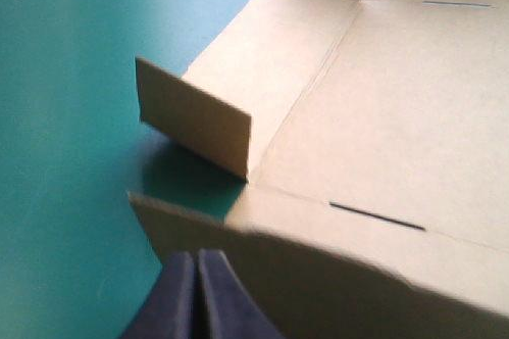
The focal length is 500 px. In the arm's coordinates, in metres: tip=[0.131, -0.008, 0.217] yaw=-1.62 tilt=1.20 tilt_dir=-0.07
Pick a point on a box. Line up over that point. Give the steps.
Box: at (364, 112)
Going straight down, the gripper lands: below the picture
Offset right in the picture ≈ 0.153 m
Offset up in the picture ≈ 0.269 m
Picture right, in the arm's axes = (cos(yaw), sin(yaw)) = (cos(-1.62), sin(-1.62)) = (-0.049, -0.999)
Picture up, in the arm's axes = (-sin(yaw), cos(yaw)) = (0.999, -0.049)
Move = offset right × picture right + offset up × picture up = 0.153 × (-0.049, -0.999) + 0.269 × (0.999, -0.049) = (0.261, -0.166) m
Target = tip + move = (0.131, -0.008) + (0.261, -0.166) = (0.392, -0.174) m
Distance to move = √(0.261² + (-0.166)²) = 0.309 m
Lined up before moving (within 0.02 m)? 0.309 ≥ 0.02, so no
